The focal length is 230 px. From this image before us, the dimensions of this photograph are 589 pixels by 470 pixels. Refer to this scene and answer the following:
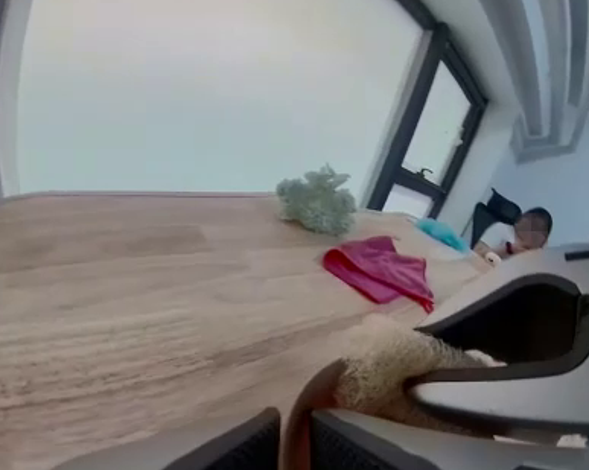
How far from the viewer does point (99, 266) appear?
17.7 centimetres

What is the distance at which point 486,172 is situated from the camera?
58.91 inches

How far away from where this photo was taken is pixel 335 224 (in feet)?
1.33

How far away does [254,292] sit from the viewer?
0.21m

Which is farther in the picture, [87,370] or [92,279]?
[92,279]

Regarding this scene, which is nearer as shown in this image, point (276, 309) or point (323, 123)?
point (276, 309)

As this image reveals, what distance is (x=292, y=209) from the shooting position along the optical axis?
16.29 inches

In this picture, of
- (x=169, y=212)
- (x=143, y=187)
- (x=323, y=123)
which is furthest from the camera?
(x=323, y=123)

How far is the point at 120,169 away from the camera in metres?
0.62

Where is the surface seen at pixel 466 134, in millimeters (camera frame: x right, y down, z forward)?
(1320, -845, 1563)

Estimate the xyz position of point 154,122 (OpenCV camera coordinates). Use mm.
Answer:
(-411, -357, 622)

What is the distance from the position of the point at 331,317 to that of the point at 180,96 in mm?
764

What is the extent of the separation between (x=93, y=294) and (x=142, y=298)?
4.3cm

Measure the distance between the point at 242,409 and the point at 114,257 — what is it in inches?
7.69

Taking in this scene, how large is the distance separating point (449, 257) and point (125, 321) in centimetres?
68.9

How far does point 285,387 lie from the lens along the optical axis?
0.408ft

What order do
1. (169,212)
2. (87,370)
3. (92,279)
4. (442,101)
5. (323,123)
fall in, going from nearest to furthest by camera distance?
(87,370)
(92,279)
(169,212)
(323,123)
(442,101)

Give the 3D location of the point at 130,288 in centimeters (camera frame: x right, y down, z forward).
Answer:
(-13.9, 3.9, 16.5)

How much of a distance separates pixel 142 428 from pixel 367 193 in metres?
1.36

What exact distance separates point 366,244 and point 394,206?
1.28 meters

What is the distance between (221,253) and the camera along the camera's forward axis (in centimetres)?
25.7

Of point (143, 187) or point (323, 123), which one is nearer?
point (143, 187)

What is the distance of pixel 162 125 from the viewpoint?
25.15 inches
